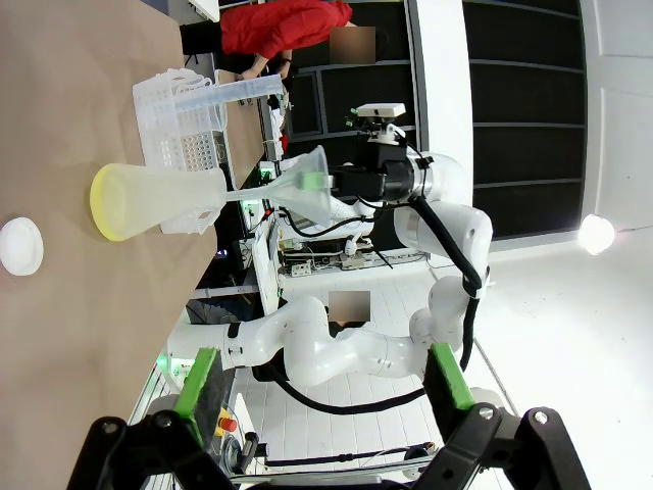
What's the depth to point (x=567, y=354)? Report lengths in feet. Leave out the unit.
9.8

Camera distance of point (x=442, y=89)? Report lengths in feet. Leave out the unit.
13.5

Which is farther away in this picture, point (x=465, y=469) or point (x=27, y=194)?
point (x=27, y=194)

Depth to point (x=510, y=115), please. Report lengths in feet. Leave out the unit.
14.3

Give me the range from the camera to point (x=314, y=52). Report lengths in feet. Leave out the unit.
13.6

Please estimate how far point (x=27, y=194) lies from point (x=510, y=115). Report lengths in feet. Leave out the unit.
17.3

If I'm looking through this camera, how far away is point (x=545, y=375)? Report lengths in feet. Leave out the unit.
9.3

